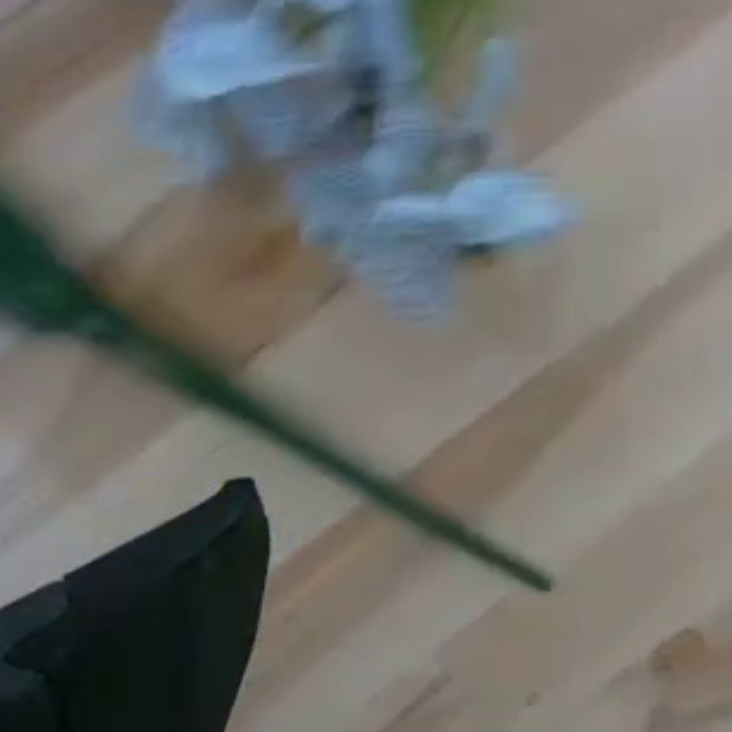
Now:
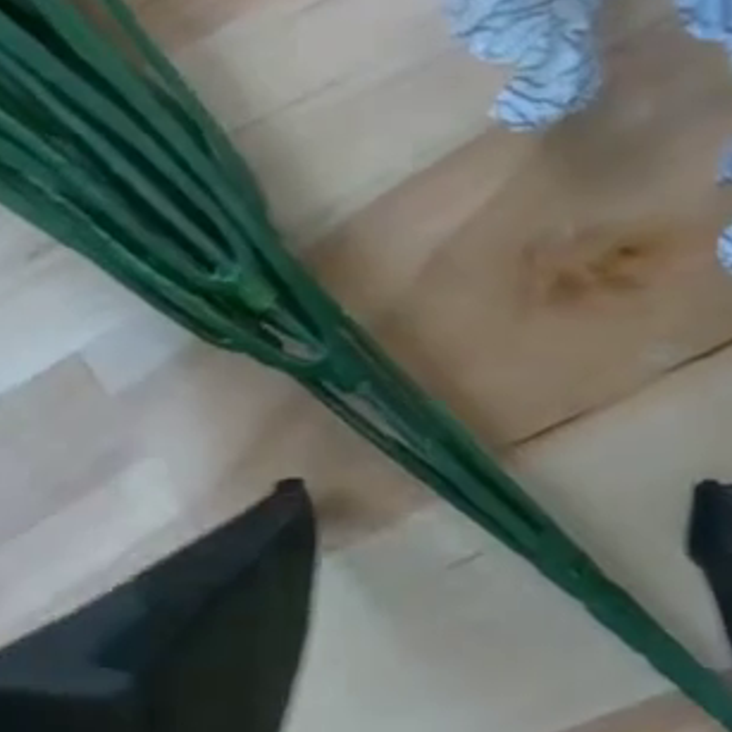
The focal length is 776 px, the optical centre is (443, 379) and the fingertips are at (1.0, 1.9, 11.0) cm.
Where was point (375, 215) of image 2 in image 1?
[130, 237]
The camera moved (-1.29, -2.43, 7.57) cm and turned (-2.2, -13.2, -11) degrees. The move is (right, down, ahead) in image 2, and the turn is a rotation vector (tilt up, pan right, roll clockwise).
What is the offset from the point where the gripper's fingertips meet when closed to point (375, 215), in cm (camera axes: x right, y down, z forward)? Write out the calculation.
Match in image 1: (130, 237)
Lens distortion: small
Without the rotation = (130, 237) rotated by (2.2, 13.2, 11) degrees = (354, 177)
Disparity in y = 177 - 215 = -38 px
Pixels from centre = 177 - 379 = -202 px
Depth = (focal length * move down - pixels from centre * move ahead) / disparity = (776 * (-2.43) - (-202) * 7.57) / (-38) = (-1885.68 - (-1529.14)) / (-38) = -356.54 / (-38) = 9.4 cm
Right of the camera = (x - centre x) * depth / focal length = (375 - 443) * 9.4 / 776 = -0.8 cm
Down from the camera = (y - centre y) * depth / focal length = (215 - 379) * 9.4 / 776 = -2.0 cm
Offset = (right, down, depth) - fingertips = (-0.8, -2.0, 9.4) - (1.0, 1.9, 11.0) = (-1.8, -3.9, -1.6) cm
Between the fingers? no
